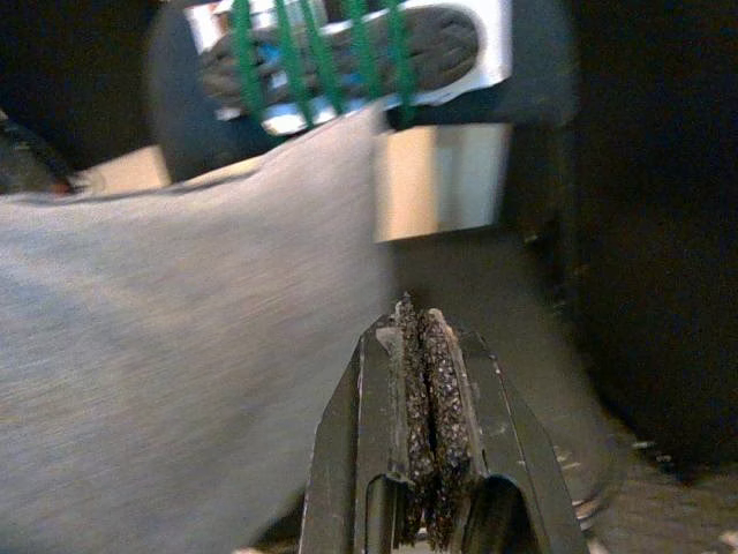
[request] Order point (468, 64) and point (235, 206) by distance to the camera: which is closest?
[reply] Point (235, 206)
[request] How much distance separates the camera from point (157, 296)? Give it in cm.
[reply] 18 cm
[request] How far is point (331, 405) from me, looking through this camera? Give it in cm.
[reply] 8 cm
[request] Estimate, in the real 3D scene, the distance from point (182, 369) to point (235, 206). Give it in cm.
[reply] 8 cm
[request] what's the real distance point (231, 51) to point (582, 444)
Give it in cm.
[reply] 49 cm
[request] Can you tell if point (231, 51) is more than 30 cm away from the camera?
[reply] Yes
